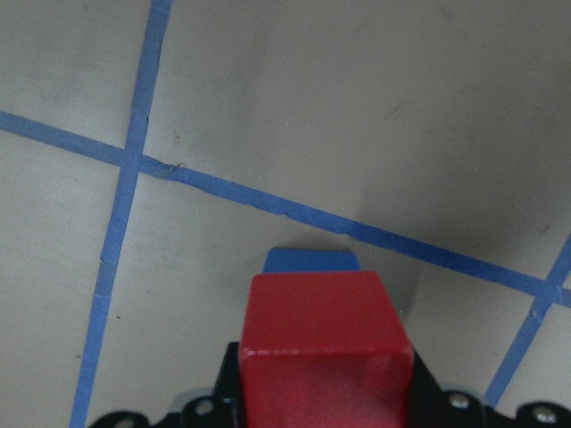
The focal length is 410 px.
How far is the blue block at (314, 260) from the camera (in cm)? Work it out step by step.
Physical size ≈ 4.8 cm
Edges: (265, 260), (357, 260)
Apparent size = 357 - 265 = 92 px
Depth = focal length × physical size / apparent size = 410 × 4.8 / 92 = 21.4 cm
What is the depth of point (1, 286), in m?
0.25
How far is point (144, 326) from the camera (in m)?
0.25
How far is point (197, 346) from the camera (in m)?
0.25
